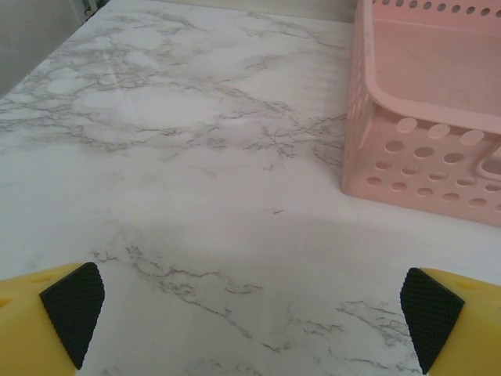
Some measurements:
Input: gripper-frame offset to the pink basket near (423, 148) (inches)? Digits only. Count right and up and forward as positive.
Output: [+3.3, +0.6, +2.9]
